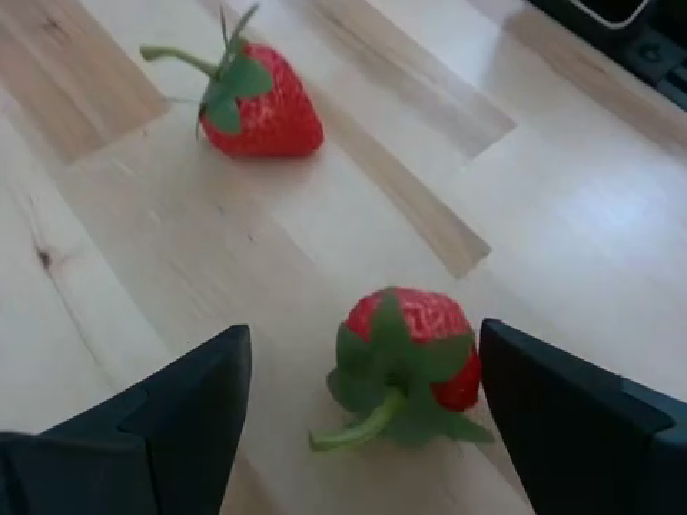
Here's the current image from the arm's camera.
So how far away from us is pixel (123, 20) in this picture (meters)? Just the number.
0.165
the depth at pixel (259, 319) (meters)? Just the number.
0.121
What depth does the camera see pixel (265, 130) at (meters)? Just the number.
0.125
pixel (420, 318) or pixel (262, 308) nearer to camera
pixel (420, 318)
